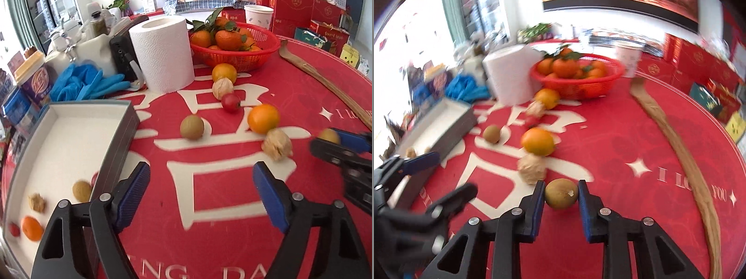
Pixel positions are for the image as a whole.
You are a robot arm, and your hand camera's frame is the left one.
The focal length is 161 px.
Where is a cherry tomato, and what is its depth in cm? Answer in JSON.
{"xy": [231, 103], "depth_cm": 18.6}
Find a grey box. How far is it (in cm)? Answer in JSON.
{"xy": [121, 132], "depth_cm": 15.2}
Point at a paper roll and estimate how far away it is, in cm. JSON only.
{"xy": [163, 53], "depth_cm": 18.6}
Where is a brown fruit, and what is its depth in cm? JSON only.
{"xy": [82, 189], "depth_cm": 11.7}
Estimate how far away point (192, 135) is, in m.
0.165
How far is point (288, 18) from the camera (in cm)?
101.1
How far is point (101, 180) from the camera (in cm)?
11.9
